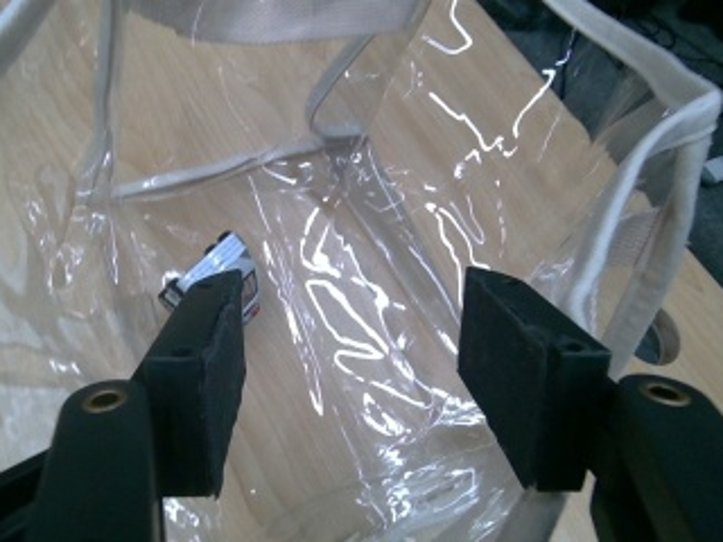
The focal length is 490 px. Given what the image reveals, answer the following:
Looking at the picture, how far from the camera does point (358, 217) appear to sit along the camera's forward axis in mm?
327

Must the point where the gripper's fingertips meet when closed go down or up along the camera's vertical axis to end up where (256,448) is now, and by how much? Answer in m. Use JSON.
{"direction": "down", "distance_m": 0.086}

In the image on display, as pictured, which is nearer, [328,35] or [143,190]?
[328,35]

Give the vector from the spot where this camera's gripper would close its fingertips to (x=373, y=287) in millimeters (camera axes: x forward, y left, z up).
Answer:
(196, -9, -4)

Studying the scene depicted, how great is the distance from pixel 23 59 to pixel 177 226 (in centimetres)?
17.9

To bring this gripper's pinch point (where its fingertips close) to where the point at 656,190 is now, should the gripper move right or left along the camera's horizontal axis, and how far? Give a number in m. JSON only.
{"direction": "right", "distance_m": 0.093}

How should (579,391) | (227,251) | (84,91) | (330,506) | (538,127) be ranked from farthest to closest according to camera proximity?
(538,127) > (84,91) > (330,506) > (227,251) > (579,391)

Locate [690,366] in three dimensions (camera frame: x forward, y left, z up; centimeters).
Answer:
(34.7, -21.7, -6.4)

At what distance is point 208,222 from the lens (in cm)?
29.9

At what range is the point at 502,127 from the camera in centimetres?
40.0

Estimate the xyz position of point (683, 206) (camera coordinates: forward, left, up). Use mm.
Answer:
(148, -91, 18)

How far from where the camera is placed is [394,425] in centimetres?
27.6

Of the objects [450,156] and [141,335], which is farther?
[450,156]

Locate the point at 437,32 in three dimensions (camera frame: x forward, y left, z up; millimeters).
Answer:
(433, -65, 207)

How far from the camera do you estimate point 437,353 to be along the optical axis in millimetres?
302

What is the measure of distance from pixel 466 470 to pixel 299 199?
0.19 metres

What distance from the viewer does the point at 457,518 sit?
0.27m

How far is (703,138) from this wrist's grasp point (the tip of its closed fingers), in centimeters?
10.9

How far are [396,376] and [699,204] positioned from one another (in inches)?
54.74

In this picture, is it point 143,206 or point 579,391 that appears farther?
point 143,206

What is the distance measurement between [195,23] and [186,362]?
167mm

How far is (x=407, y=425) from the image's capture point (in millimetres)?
278

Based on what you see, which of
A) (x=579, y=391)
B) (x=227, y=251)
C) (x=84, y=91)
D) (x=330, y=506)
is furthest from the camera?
(x=84, y=91)

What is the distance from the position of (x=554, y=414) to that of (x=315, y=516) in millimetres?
208

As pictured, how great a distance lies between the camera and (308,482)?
252 millimetres

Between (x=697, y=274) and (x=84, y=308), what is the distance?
16.46 inches

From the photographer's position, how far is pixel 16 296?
0.25m
